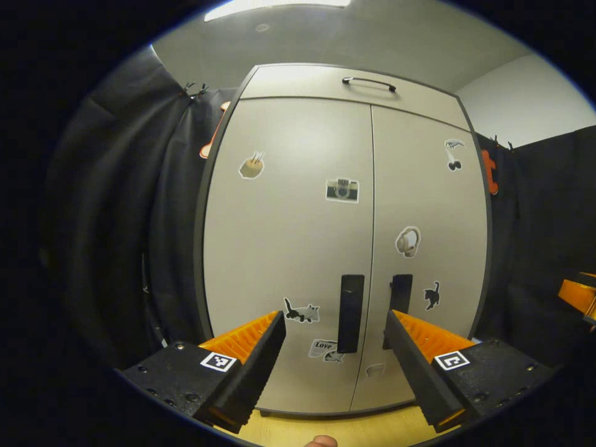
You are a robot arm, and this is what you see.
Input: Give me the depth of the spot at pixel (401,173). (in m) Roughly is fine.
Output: 0.21 m
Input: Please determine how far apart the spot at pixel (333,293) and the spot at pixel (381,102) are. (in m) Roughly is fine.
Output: 0.30 m
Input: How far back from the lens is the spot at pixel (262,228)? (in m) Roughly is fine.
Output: 0.22 m
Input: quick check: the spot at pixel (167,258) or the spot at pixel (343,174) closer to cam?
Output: the spot at pixel (343,174)
